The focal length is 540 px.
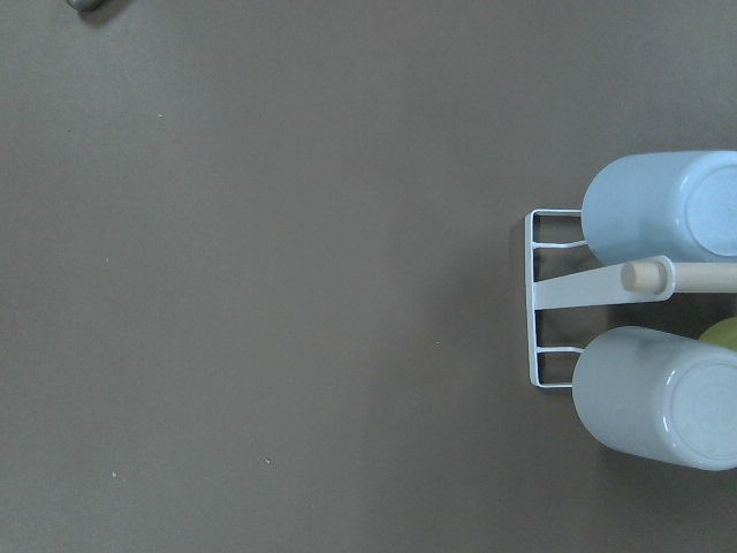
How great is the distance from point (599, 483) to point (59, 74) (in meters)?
0.51

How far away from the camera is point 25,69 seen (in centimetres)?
40.7

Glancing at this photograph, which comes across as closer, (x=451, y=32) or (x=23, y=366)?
(x=23, y=366)

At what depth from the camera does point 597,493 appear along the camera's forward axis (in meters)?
0.39

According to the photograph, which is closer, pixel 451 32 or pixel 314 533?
pixel 314 533

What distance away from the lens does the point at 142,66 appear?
16.16 inches

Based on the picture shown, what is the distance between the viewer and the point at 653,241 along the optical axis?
0.912 feet

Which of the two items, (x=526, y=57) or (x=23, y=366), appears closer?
(x=23, y=366)

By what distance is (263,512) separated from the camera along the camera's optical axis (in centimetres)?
38.3

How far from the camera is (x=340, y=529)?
384 mm

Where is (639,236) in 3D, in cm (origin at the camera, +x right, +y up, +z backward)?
(14.5, 2.3, -28.6)

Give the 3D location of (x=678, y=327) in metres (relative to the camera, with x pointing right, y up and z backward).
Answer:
(0.236, -0.037, -0.407)

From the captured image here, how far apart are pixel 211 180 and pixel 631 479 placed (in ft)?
1.26

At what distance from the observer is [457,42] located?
0.42 meters

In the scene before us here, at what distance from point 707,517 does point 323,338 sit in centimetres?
31.5

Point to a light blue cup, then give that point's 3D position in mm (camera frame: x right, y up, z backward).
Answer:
(662,207), at (147, 36, -268)

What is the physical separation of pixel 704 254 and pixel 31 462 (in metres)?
0.45

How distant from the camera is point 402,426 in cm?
39.3

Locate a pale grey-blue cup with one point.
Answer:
(656,398)
